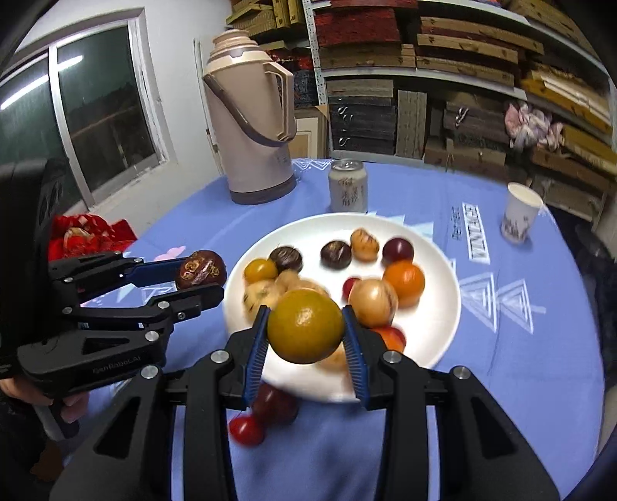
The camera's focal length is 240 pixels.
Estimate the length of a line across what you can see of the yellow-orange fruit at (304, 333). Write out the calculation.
Real size ≈ 3.6 cm
Edges: (302, 364), (309, 288)
Size in pixels = √((309 − 302)² + (364 − 288)²) = 76 px
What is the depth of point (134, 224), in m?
1.094
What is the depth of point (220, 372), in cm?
7.1
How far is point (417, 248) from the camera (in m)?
0.281
